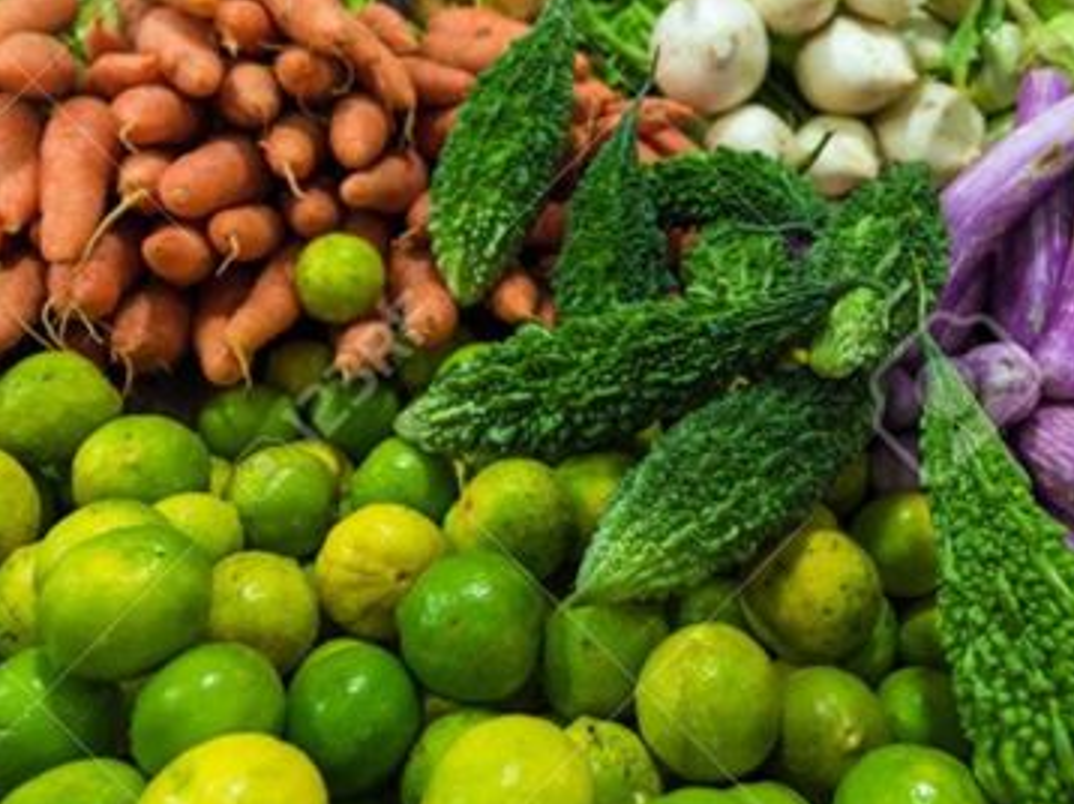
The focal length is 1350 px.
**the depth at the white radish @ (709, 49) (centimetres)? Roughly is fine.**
~75 cm.

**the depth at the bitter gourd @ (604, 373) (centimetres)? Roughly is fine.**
~52 cm.

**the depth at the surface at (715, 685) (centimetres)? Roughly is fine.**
~44 cm.

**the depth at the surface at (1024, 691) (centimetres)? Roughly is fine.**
~43 cm.

